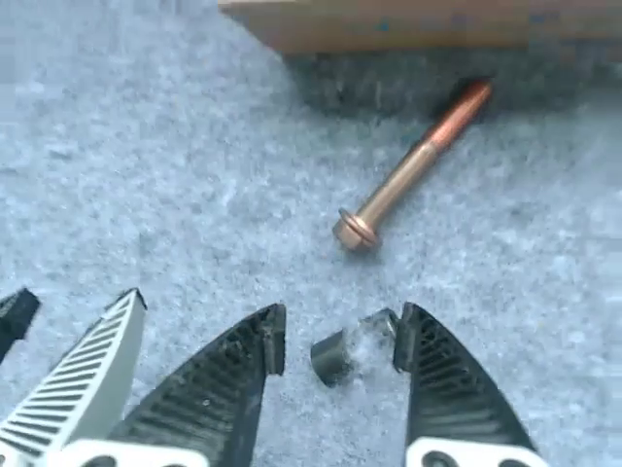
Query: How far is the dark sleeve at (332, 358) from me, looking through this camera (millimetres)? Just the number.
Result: 161
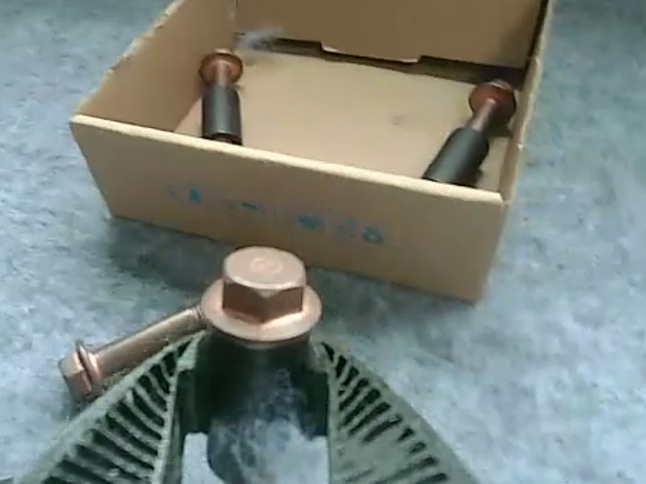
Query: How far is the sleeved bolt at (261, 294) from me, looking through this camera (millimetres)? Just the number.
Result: 104
